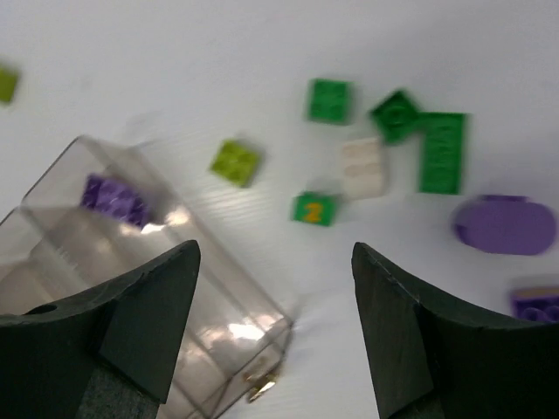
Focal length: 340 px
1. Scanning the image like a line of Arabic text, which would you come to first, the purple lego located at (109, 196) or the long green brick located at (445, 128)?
the long green brick
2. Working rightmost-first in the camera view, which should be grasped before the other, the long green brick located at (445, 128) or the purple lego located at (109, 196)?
the long green brick
